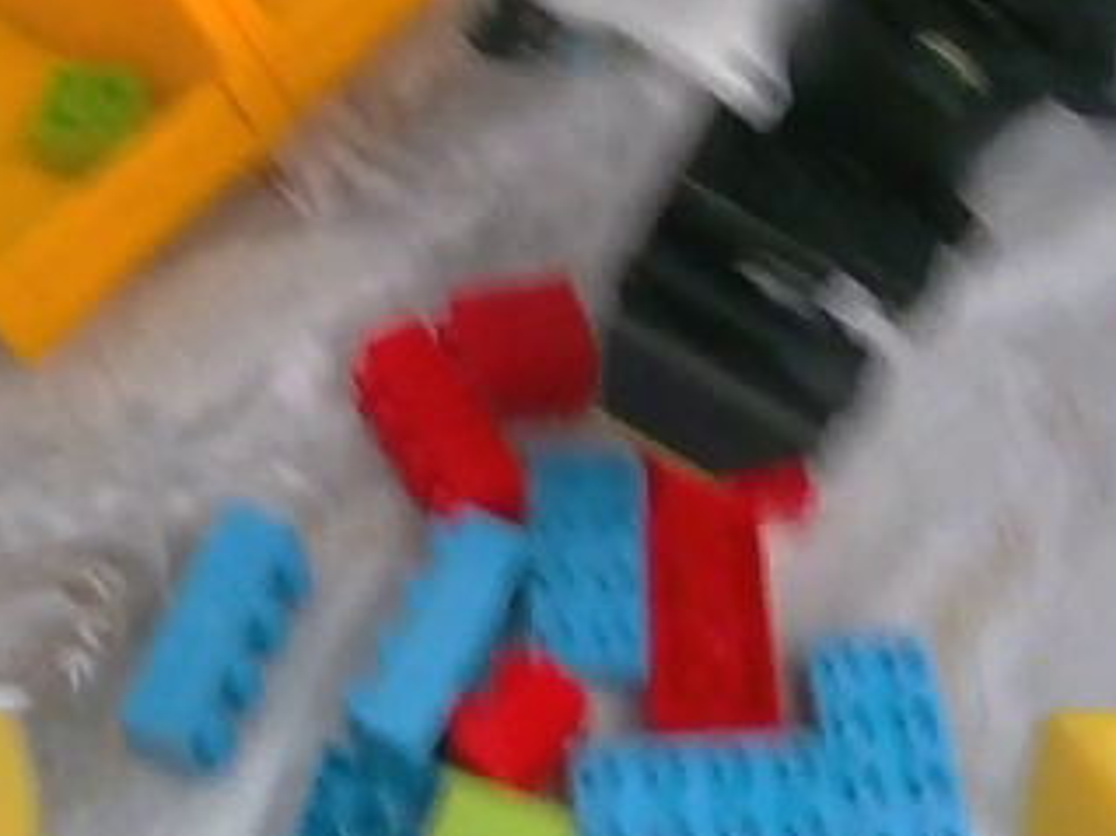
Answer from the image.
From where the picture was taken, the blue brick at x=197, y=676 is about 13.2 inches away.
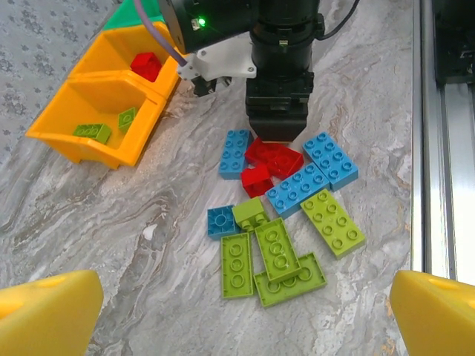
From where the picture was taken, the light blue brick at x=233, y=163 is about 13.9 inches away.
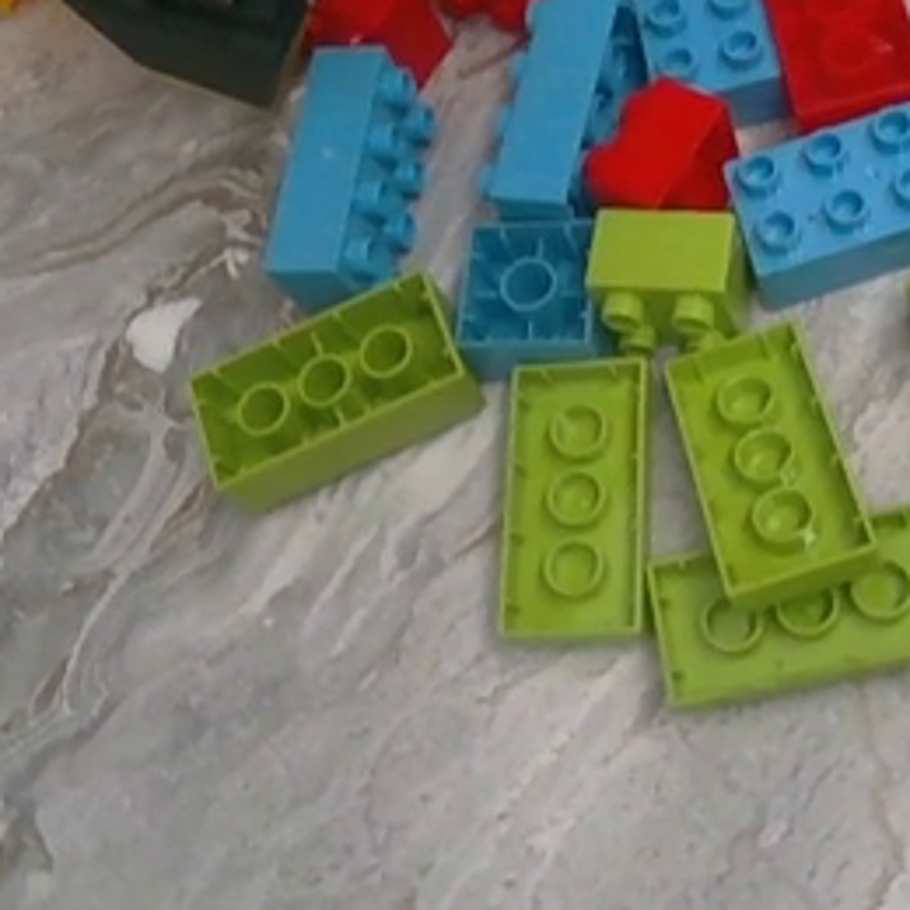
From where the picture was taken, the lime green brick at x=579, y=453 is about 12.2 inches away.
